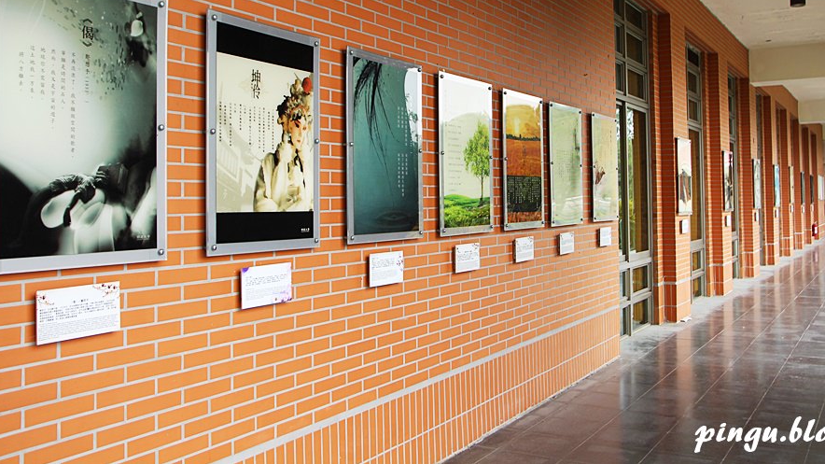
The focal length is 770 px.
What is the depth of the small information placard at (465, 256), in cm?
450.8
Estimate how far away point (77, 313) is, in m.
2.31
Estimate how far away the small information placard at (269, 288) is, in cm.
305.5
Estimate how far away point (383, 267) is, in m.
3.78
